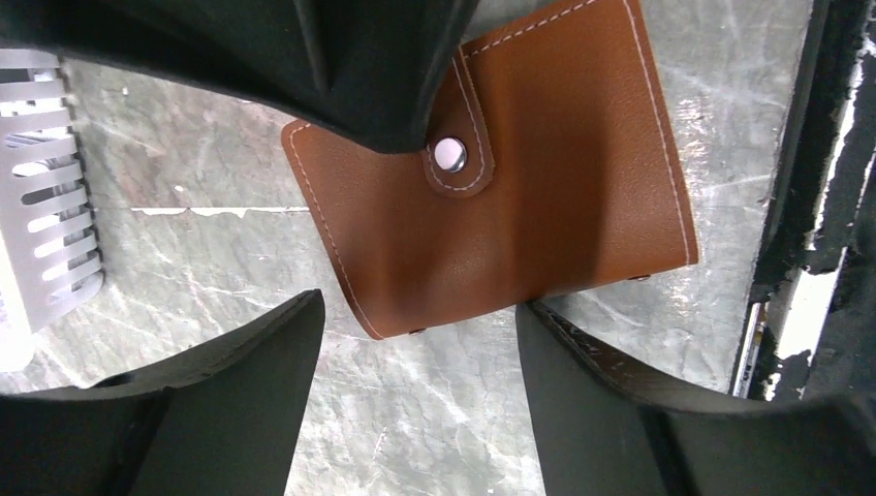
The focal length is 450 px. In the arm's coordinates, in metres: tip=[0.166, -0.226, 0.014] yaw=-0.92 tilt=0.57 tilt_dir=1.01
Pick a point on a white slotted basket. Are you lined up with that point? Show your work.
White slotted basket: at (50, 260)
Going straight down, the gripper lands at: (418, 303)
Offset right in the image ≈ -0.131 m
Offset up in the image ≈ 0.009 m
Image right, in the arm's axes = (cos(yaw), sin(yaw)) = (cos(-0.92), sin(-0.92)) = (0.606, -0.796)
Image up, in the arm's axes = (-sin(yaw), cos(yaw)) = (0.796, 0.606)
Move = offset right · image right + offset up · image up = -0.131 · (0.606, -0.796) + 0.009 · (0.796, 0.606) = (-0.072, 0.110) m
Goal = tip + move = (0.166, -0.226) + (-0.072, 0.110) = (0.094, -0.116) m
Distance to move = √((-0.072)² + 0.110²) = 0.131 m
Lined up (within 0.02 m)? 0.131 ≥ 0.02, so no
